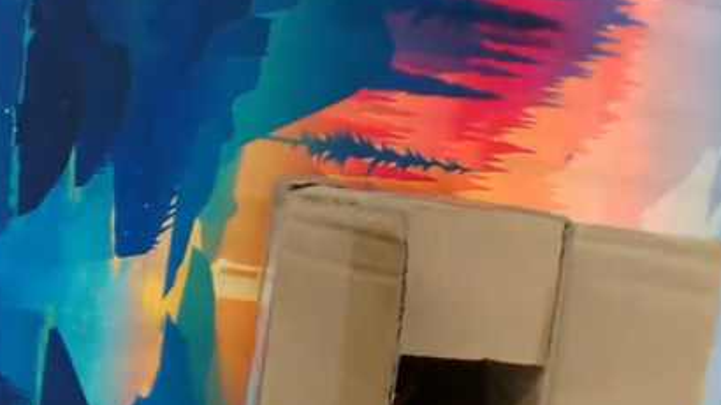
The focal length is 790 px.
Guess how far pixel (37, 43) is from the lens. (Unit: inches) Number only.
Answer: 16.3
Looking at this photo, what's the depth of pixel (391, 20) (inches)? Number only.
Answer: 16.9
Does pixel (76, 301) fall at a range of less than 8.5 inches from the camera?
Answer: no
